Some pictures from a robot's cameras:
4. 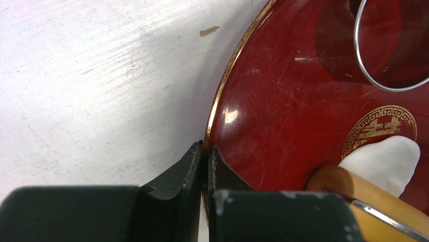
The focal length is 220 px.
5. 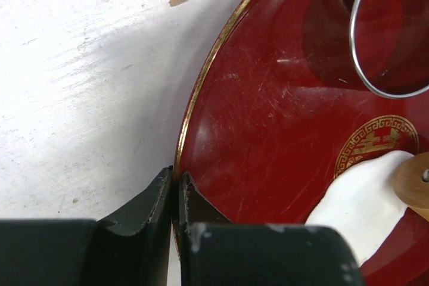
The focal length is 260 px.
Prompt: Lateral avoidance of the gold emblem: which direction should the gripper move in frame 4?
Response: left

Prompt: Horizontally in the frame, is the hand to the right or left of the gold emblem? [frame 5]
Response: left

